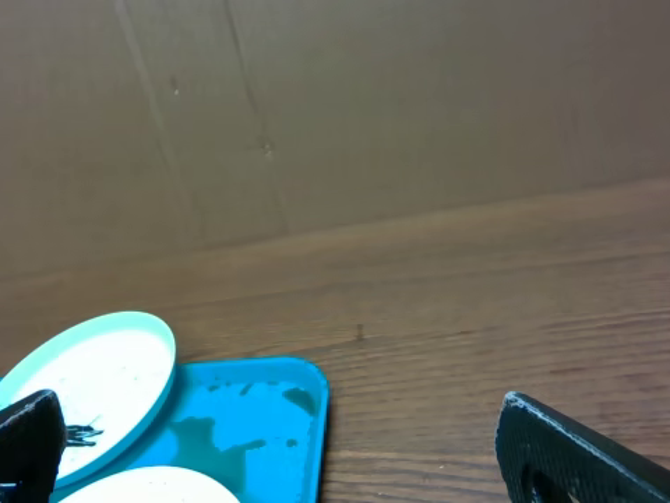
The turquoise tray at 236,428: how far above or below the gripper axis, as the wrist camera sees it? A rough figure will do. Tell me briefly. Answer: 20 cm down relative to the gripper axis.
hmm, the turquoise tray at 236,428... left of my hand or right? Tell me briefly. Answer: Left, as far as I can tell.
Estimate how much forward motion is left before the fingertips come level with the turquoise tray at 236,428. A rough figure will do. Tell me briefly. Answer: 19 cm ahead.
